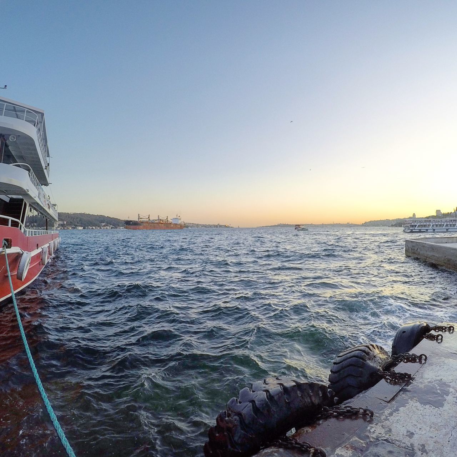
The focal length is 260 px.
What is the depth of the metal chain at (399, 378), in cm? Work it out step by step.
Opposite edges: (382, 373), (411, 380)
True size: about 34.2 cm
Size in the image = sqrt((411 - 382)^2 + (380 - 373)^2) = 30 px
Depth = focal length * true size / size in the image = 260 * 34.2 / 30 = 296.4 cm
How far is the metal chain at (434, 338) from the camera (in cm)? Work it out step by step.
Opposite edges: (424, 337), (442, 339)
True size: about 30.2 cm
Size in the image = sqrt((442 - 424)^2 + (339 - 337)^2) = 18 px
Depth = focal length * true size / size in the image = 260 * 30.2 / 18 = 436.2 cm
